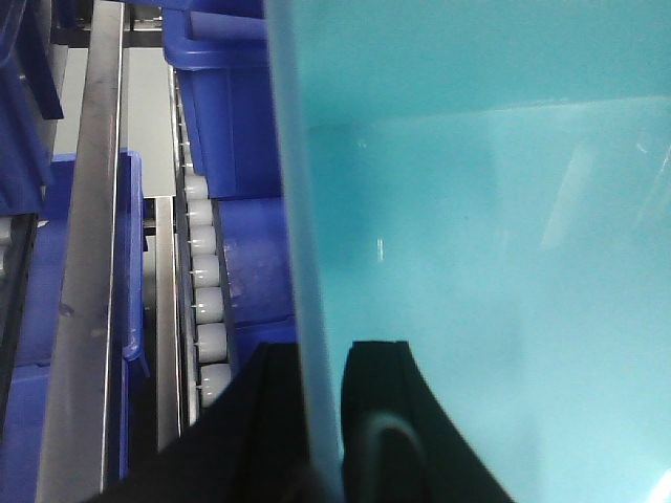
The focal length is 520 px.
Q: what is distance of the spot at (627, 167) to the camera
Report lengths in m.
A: 0.232 m, roughly.
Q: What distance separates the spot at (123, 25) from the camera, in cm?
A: 63.9 cm.
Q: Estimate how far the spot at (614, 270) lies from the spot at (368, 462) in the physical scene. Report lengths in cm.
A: Roughly 18.0 cm.
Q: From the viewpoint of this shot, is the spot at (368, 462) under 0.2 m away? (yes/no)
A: Yes
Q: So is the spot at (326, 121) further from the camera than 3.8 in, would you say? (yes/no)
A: Yes
